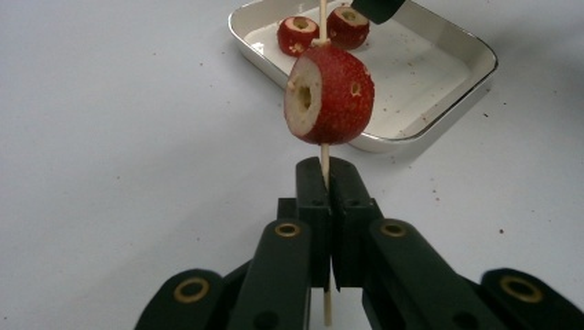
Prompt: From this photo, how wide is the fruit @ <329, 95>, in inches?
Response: 1.1 inches

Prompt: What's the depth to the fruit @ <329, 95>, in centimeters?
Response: 7.5 centimeters

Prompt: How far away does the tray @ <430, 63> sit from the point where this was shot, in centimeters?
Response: 22.3 centimeters

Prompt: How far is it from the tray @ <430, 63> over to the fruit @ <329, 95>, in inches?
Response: 7.3 inches

